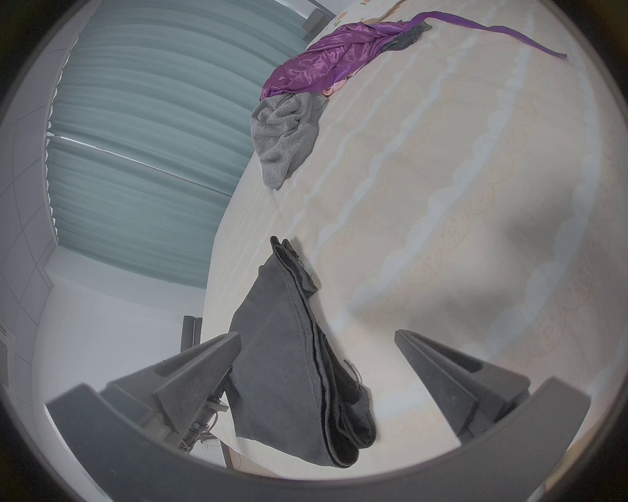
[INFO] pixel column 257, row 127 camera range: 27.4 centimetres
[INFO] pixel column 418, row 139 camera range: 11.7 centimetres
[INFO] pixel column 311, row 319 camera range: 14.7 centimetres
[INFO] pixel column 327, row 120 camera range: 26.4 centimetres
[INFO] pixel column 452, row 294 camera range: 7.9 centimetres
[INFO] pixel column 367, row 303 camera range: 12.4 centimetres
